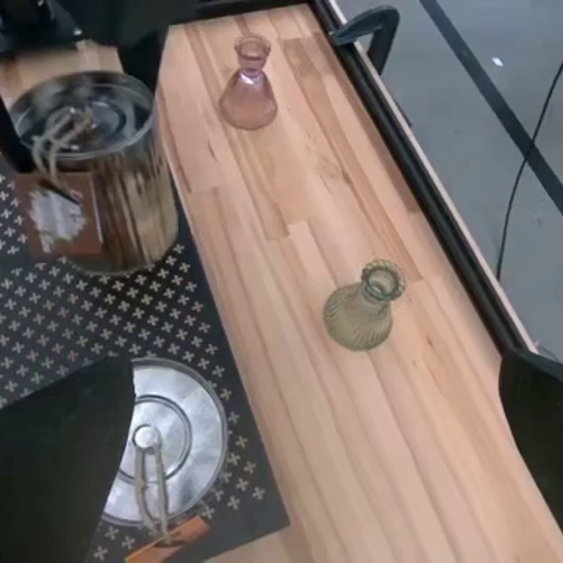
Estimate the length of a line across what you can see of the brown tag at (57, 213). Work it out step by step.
Actual span ≈ 3.7 cm
Endpoints: (22, 217), (96, 210)
Span in the image = √((96 - 22)² + (217 - 210)²) = 74 px
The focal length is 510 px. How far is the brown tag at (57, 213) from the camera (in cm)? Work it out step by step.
Distance from the camera = focal length × actual span / span in the image = 510 × 3.7 / 74 = 25.5 cm
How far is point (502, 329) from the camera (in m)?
0.51
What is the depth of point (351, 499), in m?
0.44
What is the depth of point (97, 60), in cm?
61.8
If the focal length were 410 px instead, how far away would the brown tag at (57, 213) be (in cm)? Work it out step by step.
Distance from the camera = focal length × actual span / span in the image = 410 × 3.7 / 74 = 20.5 cm
